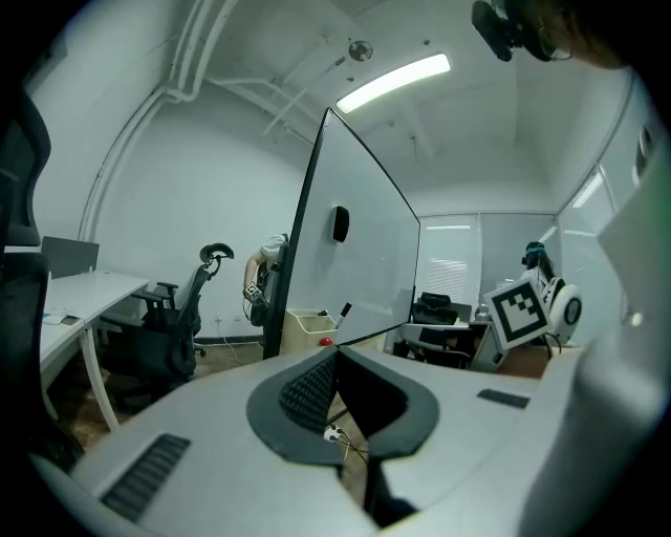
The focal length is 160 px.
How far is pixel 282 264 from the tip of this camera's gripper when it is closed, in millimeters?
316

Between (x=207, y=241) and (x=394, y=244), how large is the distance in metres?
2.009

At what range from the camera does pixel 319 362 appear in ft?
0.272

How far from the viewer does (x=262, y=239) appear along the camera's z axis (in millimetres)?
2097

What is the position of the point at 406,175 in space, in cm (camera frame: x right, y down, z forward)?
(142.8, -186.3, 274.7)

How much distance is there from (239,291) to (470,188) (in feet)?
12.520

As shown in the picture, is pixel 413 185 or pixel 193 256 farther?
pixel 413 185

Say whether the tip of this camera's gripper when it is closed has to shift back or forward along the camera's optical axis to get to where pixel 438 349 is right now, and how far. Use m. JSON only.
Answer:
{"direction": "forward", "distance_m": 0.053}

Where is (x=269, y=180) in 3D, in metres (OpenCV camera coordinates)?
(-0.953, -1.291, 2.060)

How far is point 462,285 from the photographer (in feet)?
6.109

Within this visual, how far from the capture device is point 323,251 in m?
0.490

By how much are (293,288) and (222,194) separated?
202.0cm

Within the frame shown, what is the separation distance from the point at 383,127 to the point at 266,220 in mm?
2426

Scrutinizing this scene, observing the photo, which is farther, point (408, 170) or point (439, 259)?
point (408, 170)

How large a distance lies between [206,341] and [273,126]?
10.796 feet

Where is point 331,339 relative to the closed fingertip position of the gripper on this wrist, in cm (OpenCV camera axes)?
(-1.6, 13.2, 28.3)

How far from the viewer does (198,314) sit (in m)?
1.364

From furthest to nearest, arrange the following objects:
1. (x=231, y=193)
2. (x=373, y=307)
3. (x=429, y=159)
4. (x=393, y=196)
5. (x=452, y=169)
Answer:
(x=429, y=159)
(x=452, y=169)
(x=231, y=193)
(x=393, y=196)
(x=373, y=307)

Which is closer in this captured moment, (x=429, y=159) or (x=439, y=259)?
(x=439, y=259)

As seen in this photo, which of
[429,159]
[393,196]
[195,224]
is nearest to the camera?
[393,196]

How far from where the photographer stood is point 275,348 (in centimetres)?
38.7

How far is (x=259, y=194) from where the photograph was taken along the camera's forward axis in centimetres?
198.0

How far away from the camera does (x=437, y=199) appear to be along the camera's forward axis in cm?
229.9

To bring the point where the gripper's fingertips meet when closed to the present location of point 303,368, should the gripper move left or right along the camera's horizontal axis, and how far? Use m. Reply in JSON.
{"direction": "left", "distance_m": 0.024}

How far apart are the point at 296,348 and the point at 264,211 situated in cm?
218.5

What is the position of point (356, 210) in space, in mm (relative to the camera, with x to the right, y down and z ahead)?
(88, -231, 602)

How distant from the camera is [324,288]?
50.6 centimetres
